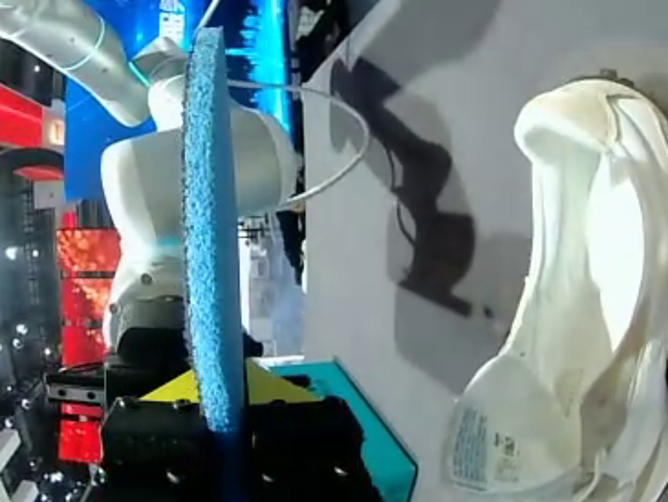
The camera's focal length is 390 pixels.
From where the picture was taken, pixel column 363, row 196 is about 619 millimetres away.
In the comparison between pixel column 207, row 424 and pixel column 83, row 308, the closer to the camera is pixel column 207, row 424.
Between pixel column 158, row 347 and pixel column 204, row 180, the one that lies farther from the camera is pixel column 158, row 347.
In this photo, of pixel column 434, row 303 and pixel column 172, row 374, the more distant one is pixel column 434, row 303.
